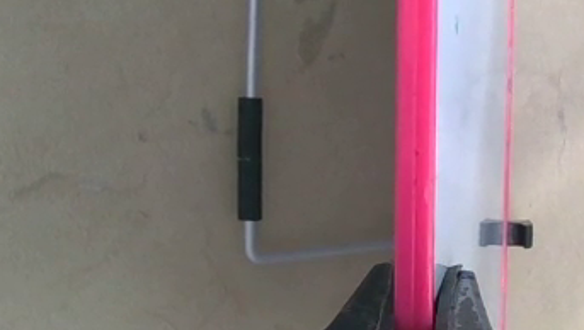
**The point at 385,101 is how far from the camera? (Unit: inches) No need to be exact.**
15 inches or so.

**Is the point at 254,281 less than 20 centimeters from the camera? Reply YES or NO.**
NO.

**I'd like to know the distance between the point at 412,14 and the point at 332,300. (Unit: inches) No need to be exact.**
Approximately 11 inches.

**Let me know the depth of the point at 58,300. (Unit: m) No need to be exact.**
About 0.30 meters.

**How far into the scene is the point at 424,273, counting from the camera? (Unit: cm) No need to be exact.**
About 11 centimeters.

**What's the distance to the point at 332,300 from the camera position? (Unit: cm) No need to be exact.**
The point at 332,300 sits about 36 centimeters away.

